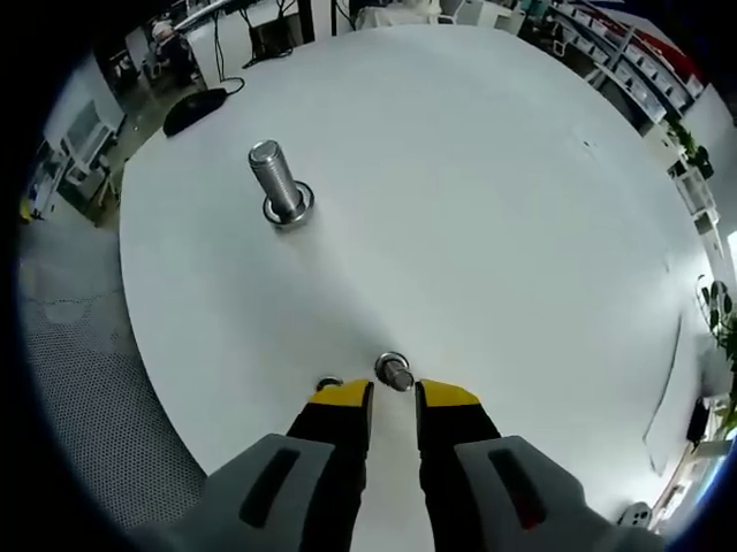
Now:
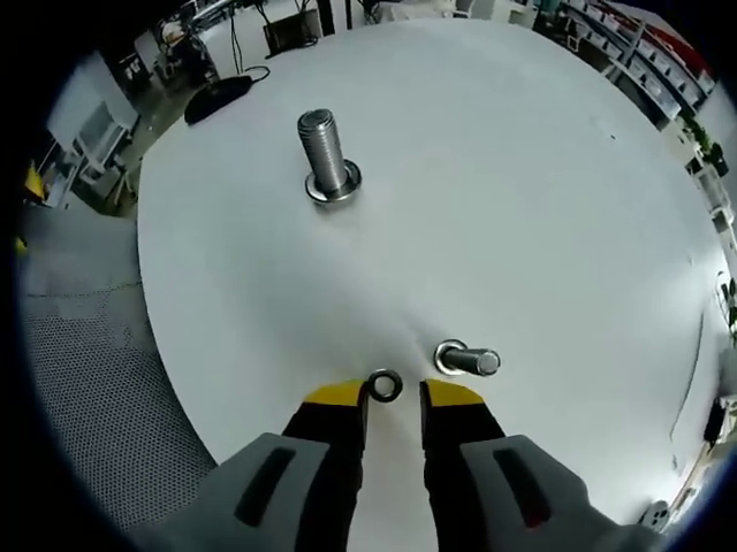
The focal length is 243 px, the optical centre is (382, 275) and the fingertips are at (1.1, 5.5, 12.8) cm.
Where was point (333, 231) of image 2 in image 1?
[290, 250]
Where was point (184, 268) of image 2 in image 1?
[163, 278]
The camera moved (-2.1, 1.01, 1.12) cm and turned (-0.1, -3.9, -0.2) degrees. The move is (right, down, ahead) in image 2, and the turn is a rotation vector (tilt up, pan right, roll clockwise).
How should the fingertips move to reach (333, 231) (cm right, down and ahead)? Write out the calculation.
Match in image 1: (290, 250)
Lens distortion: too large to triangulate
Depth by eye ~ 14.9 cm
Right of the camera = (x - centre x) * depth / focal length = (333 - 382) * 14.9 / 243 = -3.0 cm
Down from the camera = (y - centre y) * depth / focal length = (231 - 275) * 14.9 / 243 = -2.7 cm
Offset = (right, down, depth) - fingertips = (-3.0, -2.7, 14.9) - (1.1, 5.5, 12.8) = (-4.1, -8.2, 2.1) cm
Between the fingers? no
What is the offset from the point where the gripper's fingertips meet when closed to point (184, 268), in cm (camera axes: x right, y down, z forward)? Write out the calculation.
Match in image 1: (163, 278)
Lens distortion: too large to triangulate
Depth by eye ~ 14.6 cm
Right of the camera ~ -15.7 cm
Down from the camera ~ -0.5 cm
Offset = (right, down, depth) - fingertips = (-15.7, -0.5, 14.6) - (1.1, 5.5, 12.8) = (-16.8, -6.0, 1.8) cm
Between the fingers? no
